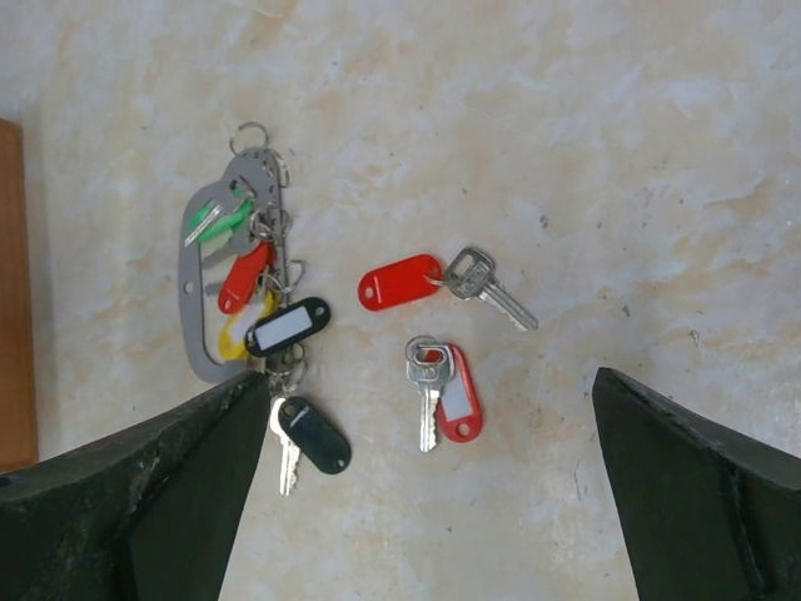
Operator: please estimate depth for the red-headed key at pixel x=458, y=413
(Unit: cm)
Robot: 26.2 centimeters.
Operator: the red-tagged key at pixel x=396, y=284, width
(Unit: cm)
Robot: 2.2 centimeters.
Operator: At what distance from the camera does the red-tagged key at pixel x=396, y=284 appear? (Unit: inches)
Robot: 11.0 inches.
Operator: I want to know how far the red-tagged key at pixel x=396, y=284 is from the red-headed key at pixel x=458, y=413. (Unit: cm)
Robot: 7.3 centimeters.
